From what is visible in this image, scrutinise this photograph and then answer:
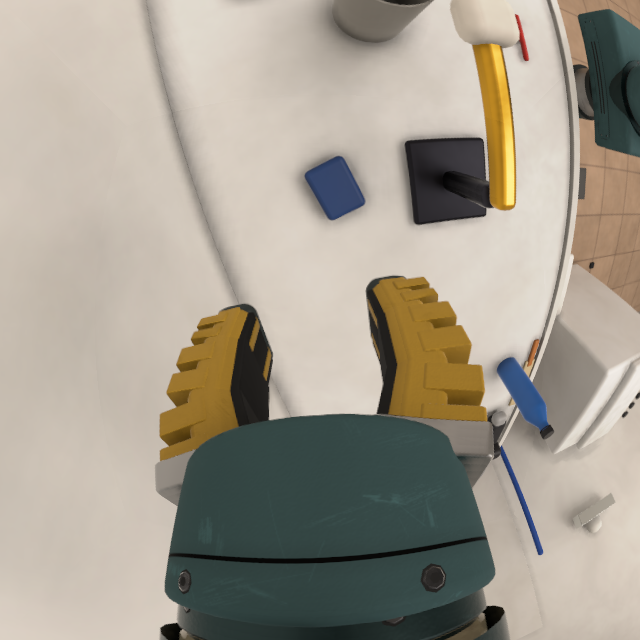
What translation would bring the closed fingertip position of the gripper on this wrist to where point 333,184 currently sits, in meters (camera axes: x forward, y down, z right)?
(0.235, -0.187, 0.019)

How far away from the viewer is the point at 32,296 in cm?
10.9

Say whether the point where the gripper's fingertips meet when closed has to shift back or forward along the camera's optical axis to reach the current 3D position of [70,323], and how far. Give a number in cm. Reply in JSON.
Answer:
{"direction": "forward", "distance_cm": 2.1}

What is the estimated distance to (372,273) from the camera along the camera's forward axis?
45.6 cm

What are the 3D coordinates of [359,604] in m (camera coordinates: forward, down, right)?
(0.021, 0.033, 0.005)

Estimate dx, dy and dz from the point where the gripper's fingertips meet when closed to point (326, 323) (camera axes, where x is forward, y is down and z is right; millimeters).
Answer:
(391, 0, 13)

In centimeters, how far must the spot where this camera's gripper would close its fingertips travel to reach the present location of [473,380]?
6.8

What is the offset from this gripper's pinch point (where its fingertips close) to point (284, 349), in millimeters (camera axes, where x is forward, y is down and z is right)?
(422, 50, -66)

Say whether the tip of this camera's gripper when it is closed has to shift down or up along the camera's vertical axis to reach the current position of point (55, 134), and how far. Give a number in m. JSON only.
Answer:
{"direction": "up", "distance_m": 0.143}

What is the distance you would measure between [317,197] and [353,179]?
0.055 m

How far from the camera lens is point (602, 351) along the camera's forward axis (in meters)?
0.815

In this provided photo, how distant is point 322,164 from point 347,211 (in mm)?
74

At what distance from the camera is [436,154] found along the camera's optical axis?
0.334 m

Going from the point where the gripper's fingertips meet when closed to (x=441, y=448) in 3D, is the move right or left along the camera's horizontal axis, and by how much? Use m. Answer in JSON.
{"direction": "right", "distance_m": 0.024}

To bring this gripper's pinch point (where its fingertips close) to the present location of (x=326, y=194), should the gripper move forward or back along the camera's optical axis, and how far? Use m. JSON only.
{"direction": "forward", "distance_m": 0.243}

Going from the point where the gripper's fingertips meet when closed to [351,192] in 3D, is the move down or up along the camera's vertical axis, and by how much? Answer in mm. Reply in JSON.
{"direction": "up", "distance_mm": 178}

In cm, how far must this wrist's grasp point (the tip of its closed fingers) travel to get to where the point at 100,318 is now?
16.9

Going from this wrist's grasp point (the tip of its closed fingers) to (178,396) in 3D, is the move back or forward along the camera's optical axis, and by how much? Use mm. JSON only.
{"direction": "back", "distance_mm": 37}

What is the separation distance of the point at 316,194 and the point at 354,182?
0.177 ft

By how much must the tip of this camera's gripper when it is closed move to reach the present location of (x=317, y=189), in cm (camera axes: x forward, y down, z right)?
(23.8, -18.1, -0.2)
